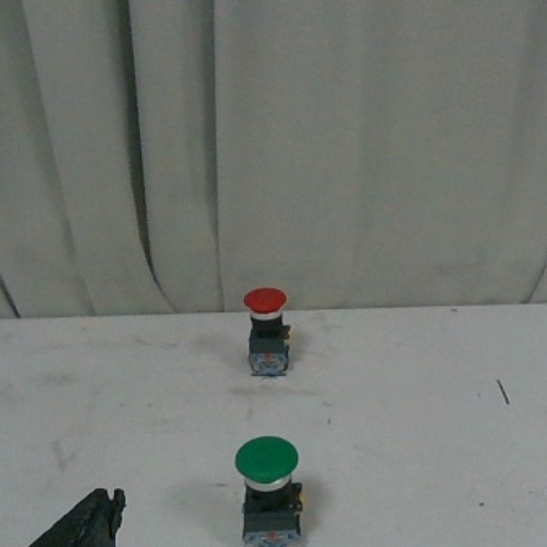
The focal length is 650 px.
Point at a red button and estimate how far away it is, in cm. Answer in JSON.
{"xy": [267, 298], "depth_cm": 57.9}
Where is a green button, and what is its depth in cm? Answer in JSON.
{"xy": [264, 459], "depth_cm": 38.9}
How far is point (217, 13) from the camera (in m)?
0.528
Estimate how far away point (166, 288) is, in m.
0.698
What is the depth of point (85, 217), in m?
0.631
